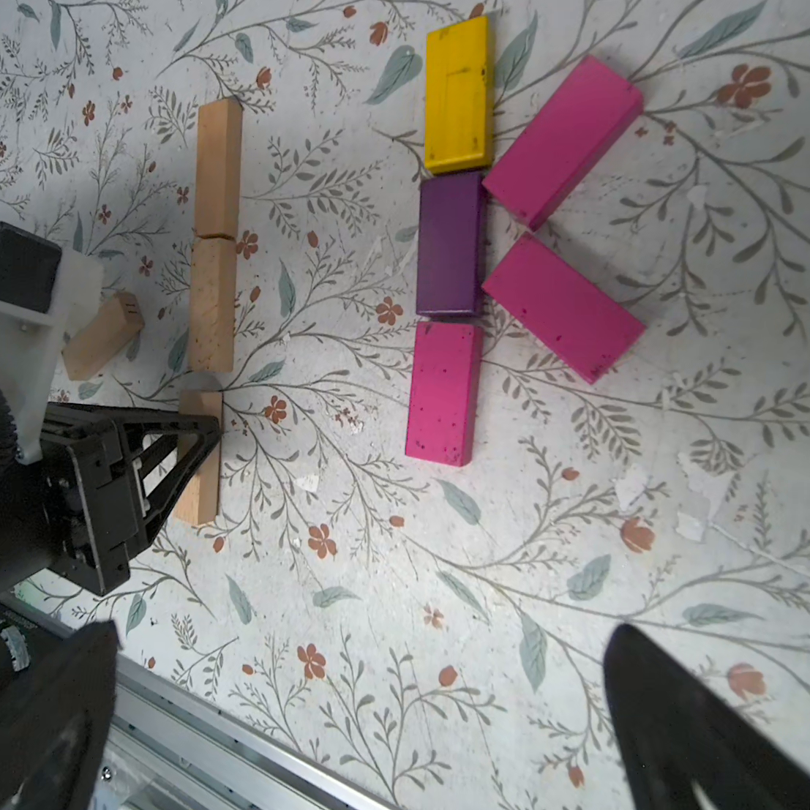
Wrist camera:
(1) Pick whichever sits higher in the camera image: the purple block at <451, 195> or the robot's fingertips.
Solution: The purple block at <451, 195> is higher in the camera image.
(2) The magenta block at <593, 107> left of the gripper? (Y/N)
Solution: N.
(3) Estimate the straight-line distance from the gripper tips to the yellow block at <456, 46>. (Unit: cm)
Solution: 23 cm.
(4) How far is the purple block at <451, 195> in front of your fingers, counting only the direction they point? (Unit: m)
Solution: 0.17 m more.
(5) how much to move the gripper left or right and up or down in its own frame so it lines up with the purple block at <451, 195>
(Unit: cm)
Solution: It's 4 cm right and 5 cm up.
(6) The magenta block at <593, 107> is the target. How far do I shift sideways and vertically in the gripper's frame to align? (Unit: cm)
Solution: Shift 9 cm right and 9 cm up.
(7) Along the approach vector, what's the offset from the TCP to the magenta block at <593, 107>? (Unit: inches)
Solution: 6 in more.
